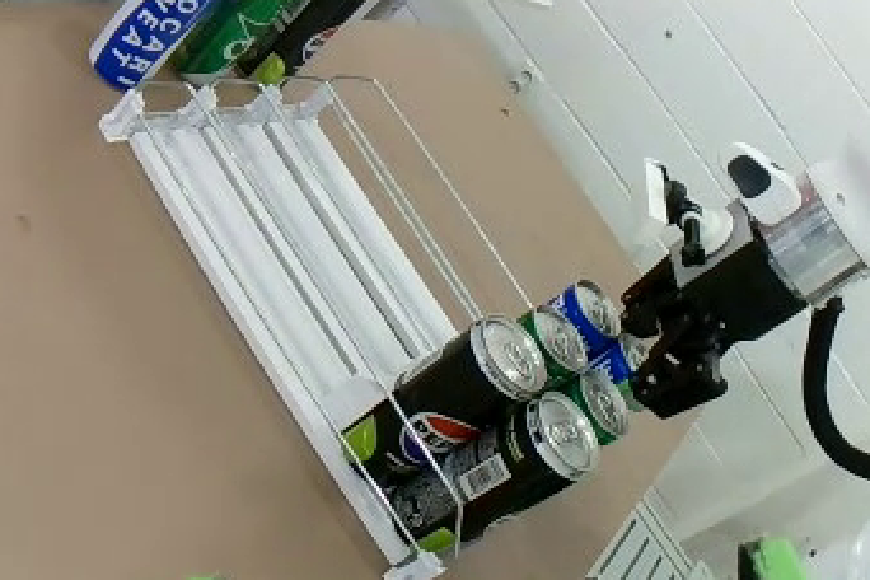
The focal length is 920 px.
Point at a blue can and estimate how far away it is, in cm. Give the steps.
Location: (586, 306)
Opposite edges: (565, 291), (614, 343)
Span in the image = sqrt((614 - 565)^2 + (343 - 291)^2) = 71 px
True span ≈ 5.2 cm
Distance = focal length * true span / span in the image = 920 * 5.2 / 71 = 67.4 cm
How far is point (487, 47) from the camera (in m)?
2.28
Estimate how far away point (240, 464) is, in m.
0.53
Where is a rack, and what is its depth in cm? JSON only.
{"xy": [309, 237], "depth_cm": 69.1}
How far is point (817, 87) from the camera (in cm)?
196.8
